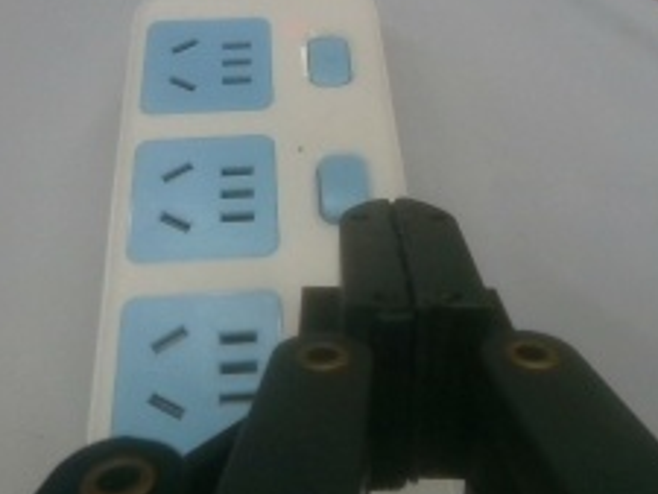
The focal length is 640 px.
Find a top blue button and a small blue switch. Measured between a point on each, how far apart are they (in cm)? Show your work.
Top blue button: at (329, 68), depth ≈ 17.4 cm
Small blue switch: at (343, 173), depth ≈ 15.6 cm
Offset across the image ≈ 3.0 cm
Depth offset = 17.4 - 15.6 = 1.8 cm
Distance = √(offset across the image² + depth offset²) = √(3.0² + 1.8²) = 3.5 cm
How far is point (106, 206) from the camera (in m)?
0.183
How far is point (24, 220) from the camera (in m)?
0.180
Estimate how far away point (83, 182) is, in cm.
18.7
